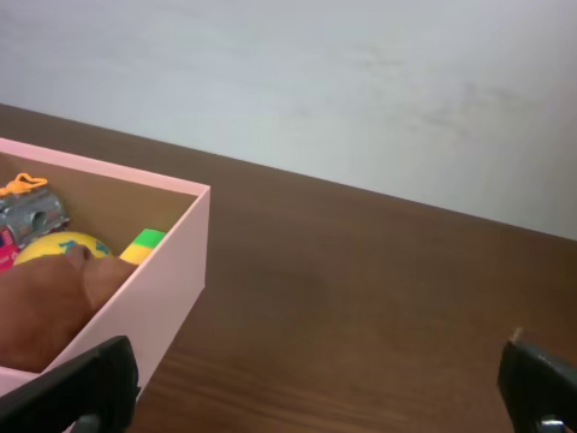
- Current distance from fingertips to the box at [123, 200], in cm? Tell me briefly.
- Close to 28.6 cm.
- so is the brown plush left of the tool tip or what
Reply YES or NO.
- YES.
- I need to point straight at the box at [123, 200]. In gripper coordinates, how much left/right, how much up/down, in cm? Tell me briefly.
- Go 16.8 cm left and 5.1 cm down.
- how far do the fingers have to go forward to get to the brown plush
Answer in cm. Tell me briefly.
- 8.9 cm forward.
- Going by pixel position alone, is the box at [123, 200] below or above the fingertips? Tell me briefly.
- In the photo, the box at [123, 200] is above the fingertips.
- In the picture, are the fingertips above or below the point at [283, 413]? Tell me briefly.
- The fingertips appear above the point at [283, 413] in the picture.
